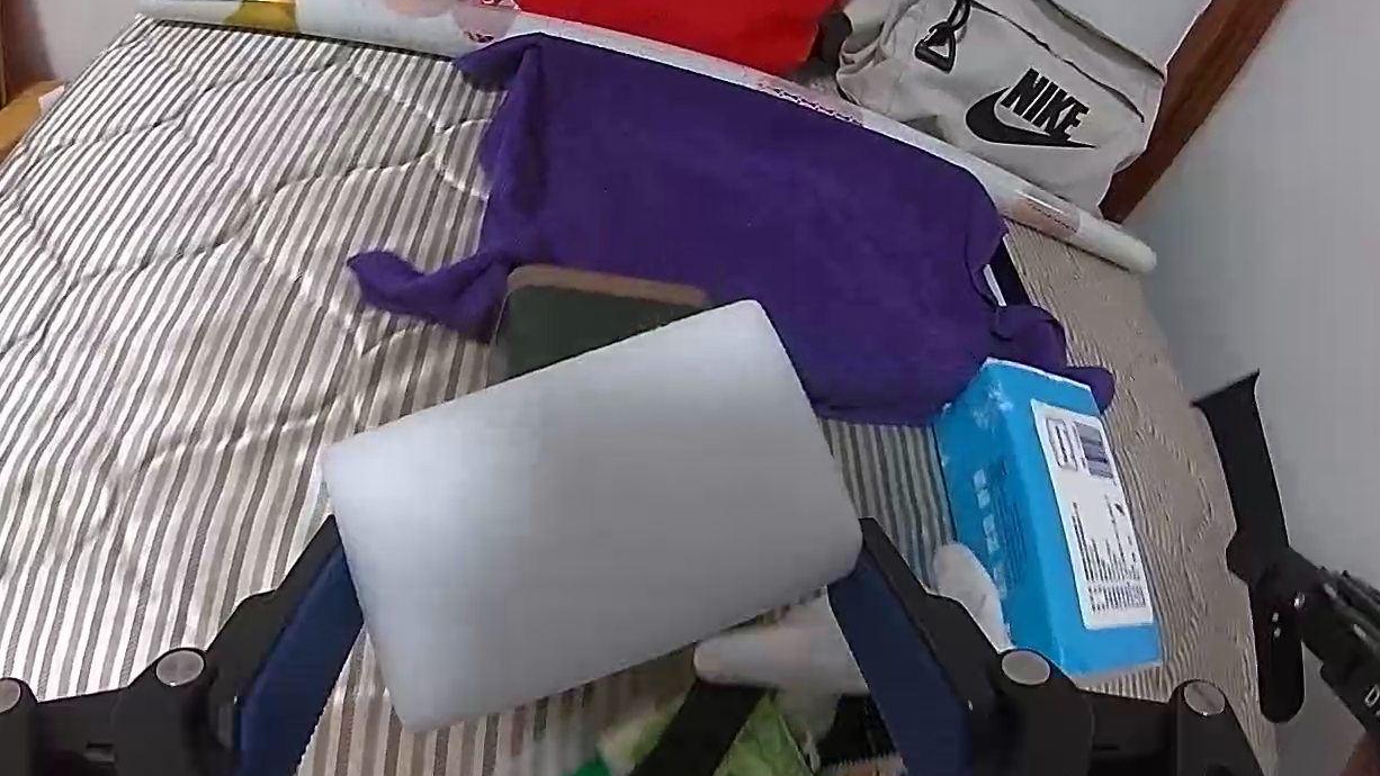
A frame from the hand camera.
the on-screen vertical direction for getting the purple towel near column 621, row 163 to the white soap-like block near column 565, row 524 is down
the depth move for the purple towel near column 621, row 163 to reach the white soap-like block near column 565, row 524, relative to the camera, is closer
